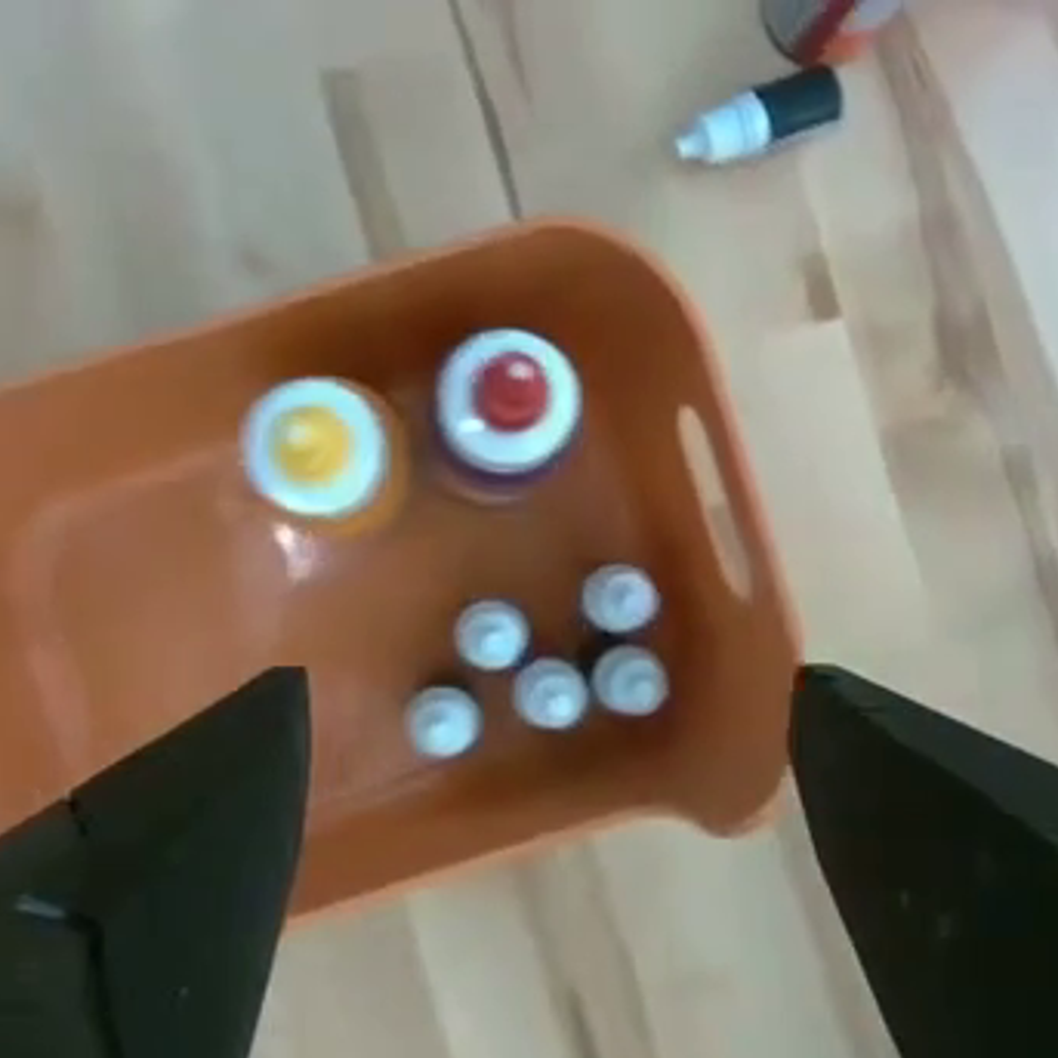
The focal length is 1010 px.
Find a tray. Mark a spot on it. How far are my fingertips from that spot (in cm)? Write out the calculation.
Where the fingertips would meet: pixel (577, 721), depth ≈ 10.9 cm
Tray: pixel (53, 587), depth ≈ 29.0 cm
Ahead = object depth − fingertip depth = 29.0 − 10.9 = 18.1 cm
Right of the fingertips ≈ -13.4 cm
Down from the fingertips ≈ -0.8 cm
Total distance = √(ahead² + right² + down²) = √(18.1² + (-13.4)² + (-0.8)²) = 22.5 cm
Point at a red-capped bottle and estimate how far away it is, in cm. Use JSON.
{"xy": [504, 393], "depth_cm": 19.4}
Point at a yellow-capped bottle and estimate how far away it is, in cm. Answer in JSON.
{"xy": [313, 442], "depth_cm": 19.2}
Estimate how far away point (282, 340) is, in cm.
23.5
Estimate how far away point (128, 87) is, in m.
0.293
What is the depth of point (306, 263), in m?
0.295
